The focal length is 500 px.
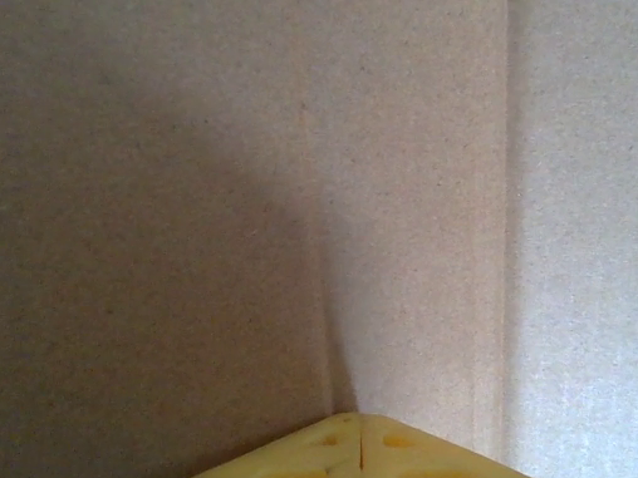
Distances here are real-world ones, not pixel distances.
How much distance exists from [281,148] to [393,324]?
43 millimetres

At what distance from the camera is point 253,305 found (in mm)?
81

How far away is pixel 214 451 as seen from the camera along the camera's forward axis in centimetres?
8.2

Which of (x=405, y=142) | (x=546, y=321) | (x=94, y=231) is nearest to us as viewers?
(x=94, y=231)

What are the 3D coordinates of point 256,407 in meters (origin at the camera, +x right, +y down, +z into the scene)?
(-0.011, 0.029, 0.085)

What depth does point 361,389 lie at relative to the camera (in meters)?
0.097

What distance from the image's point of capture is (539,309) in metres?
0.121

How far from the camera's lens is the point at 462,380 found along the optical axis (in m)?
0.114

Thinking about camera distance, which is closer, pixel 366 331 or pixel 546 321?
pixel 366 331

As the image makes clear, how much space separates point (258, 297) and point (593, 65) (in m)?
0.094

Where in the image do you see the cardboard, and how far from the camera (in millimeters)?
[202,143], 71 millimeters

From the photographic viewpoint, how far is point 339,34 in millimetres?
81

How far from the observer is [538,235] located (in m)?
0.116

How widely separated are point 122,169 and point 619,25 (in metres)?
0.115

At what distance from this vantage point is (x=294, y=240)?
83mm

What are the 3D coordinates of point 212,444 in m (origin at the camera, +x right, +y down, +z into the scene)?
(-0.017, 0.034, 0.081)

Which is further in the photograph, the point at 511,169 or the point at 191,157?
the point at 511,169

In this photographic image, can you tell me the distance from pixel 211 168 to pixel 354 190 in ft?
0.087
